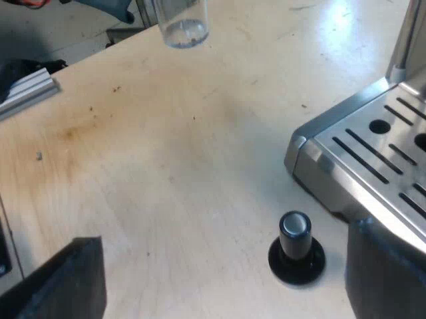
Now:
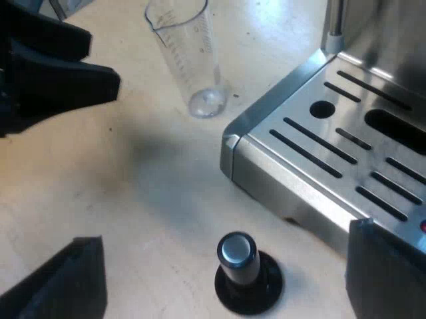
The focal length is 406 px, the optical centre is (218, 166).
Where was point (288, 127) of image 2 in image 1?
[349, 137]
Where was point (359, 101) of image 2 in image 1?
[412, 125]
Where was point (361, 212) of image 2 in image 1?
[400, 213]
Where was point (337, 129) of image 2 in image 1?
[390, 145]
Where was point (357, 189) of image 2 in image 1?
[400, 194]
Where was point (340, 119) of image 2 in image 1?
[394, 137]
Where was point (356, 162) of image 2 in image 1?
[402, 173]
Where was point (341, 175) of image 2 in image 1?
[388, 182]
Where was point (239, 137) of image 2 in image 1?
[306, 139]
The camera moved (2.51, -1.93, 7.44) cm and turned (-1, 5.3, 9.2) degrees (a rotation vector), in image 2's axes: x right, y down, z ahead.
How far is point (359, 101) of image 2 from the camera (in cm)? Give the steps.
In image 1: (412, 125)
Lens distortion: small
With the camera's turn undone = (412, 125) rotated by (1, -5.3, -9.2) degrees = (359, 93)
Shift in y = 93 − 101 = -8 px, too small to triangulate
Depth ≈ 31.2 cm
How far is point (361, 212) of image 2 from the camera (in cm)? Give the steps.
In image 1: (400, 213)
Lens distortion: small
With the camera's turn undone = (400, 213) rotated by (1, -5.3, -9.2) degrees = (361, 179)
Shift in y = 179 − 212 = -33 px
Pixels from centre = 179 − 166 = 13 px
Depth = (focal length × move down − pixels from centre × move ahead) ÷ shift = (406 × (-1.93) − 13 × 7.44) ÷ (-33) = (-783.58 − 96.72) ÷ (-33) = -880.3 ÷ (-33) = 26.7 cm
